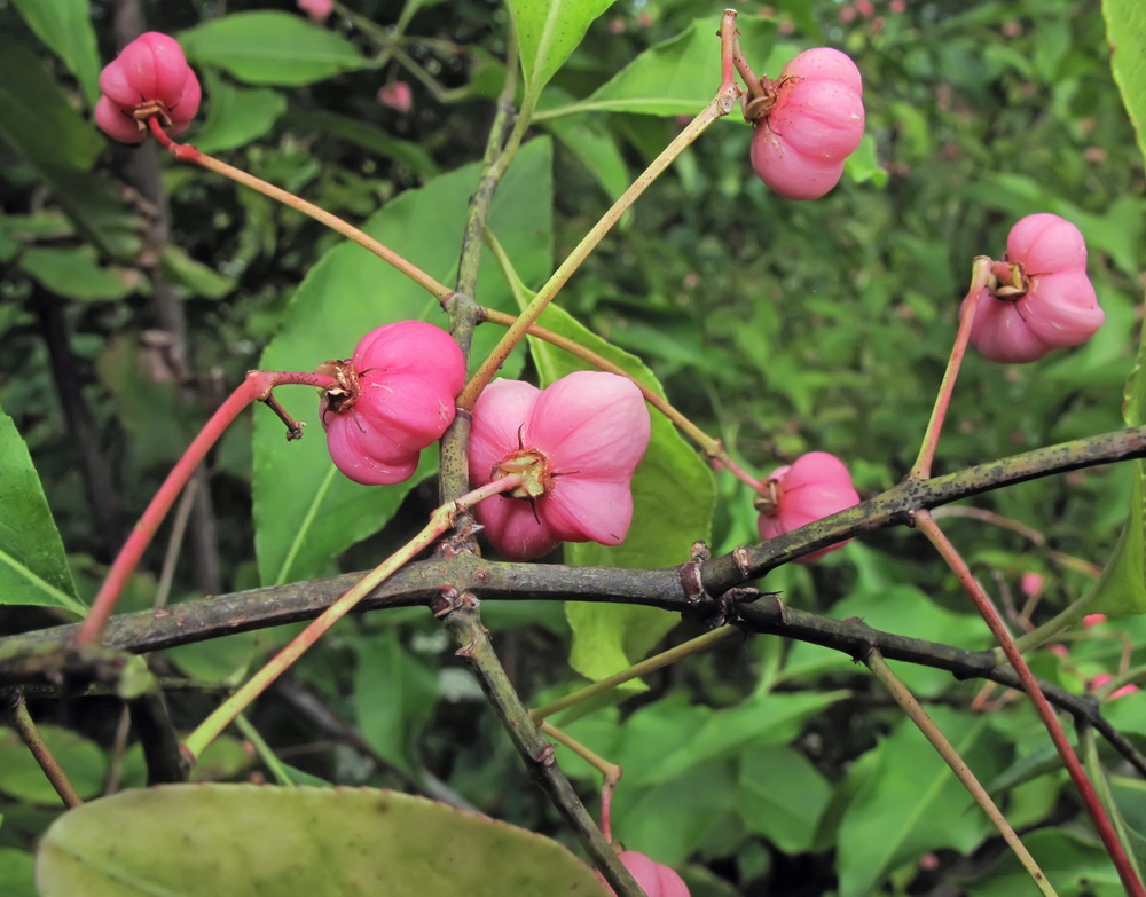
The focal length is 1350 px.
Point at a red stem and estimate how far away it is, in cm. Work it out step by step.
Position in the image: (179, 481)
Edge pixels: (76, 639), (275, 371)
Apparent size = √((275 − 76)² + (639 − 371)²) = 334 px
Actual size ≈ 1.9 cm
Distance = focal length × actual size ÷ apparent size = 1350 × 1.9 ÷ 334 = 7.7 cm
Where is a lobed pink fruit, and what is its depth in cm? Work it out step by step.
Position in the image: (564, 458)
Edge pixels: (502, 552), (612, 374)
Apparent size = √((612 − 502)² + (552 − 374)²) = 209 px
Actual size ≈ 1.5 cm
Distance = focal length × actual size ÷ apparent size = 1350 × 1.5 ÷ 209 = 9.7 cm
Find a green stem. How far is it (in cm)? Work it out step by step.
Position in the image: (335, 615)
Edge pixels: (183, 750), (516, 473)
Apparent size = √((516 − 183)² + (750 − 473)²) = 433 px
Actual size ≈ 2.6 cm
Distance = focal length × actual size ÷ apparent size = 1350 × 2.6 ÷ 433 = 8.1 cm
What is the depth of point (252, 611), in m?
0.086
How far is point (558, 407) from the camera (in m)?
0.096
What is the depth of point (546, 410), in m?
0.096
